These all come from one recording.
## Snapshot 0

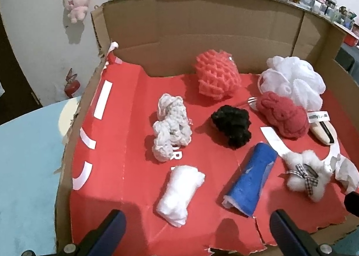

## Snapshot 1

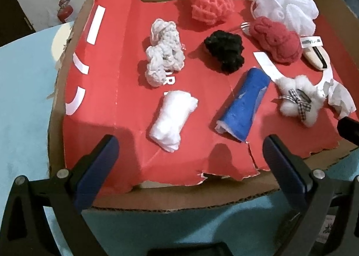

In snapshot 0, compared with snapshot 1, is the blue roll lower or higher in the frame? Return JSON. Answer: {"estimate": "lower"}
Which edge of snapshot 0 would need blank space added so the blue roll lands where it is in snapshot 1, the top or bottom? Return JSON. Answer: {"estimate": "bottom"}
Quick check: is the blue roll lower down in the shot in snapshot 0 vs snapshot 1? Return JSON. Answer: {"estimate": "yes"}
